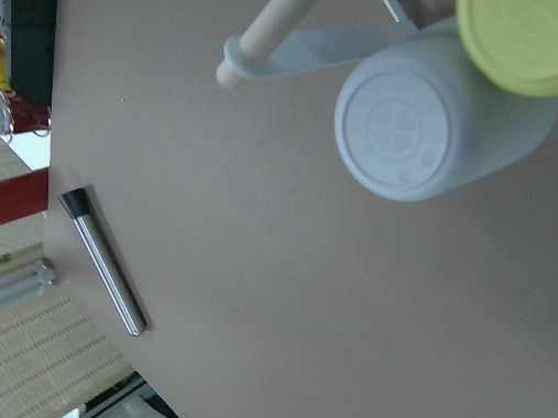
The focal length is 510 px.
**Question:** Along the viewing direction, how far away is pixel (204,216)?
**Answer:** 534 millimeters

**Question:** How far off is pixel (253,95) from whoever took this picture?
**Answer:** 441 millimeters

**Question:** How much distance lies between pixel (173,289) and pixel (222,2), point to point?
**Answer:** 335 millimeters

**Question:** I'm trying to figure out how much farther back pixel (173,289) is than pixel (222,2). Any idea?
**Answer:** 183 millimeters

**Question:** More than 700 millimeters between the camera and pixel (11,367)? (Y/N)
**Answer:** Y

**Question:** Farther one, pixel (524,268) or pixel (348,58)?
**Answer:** pixel (524,268)

